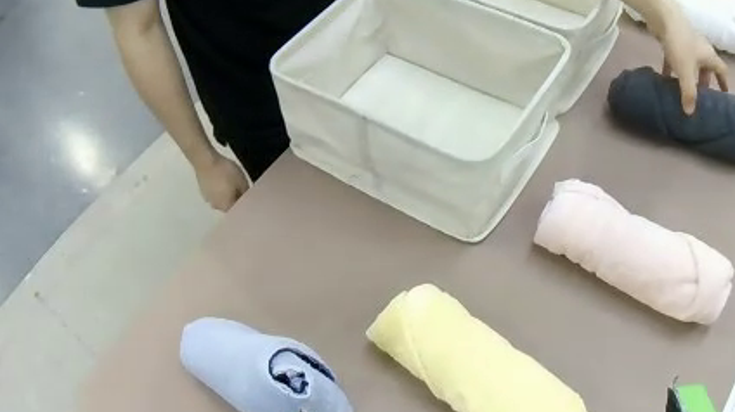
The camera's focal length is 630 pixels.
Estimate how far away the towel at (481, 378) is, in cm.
57.8
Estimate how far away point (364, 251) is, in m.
0.696
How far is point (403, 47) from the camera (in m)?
0.823
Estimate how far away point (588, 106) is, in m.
0.799
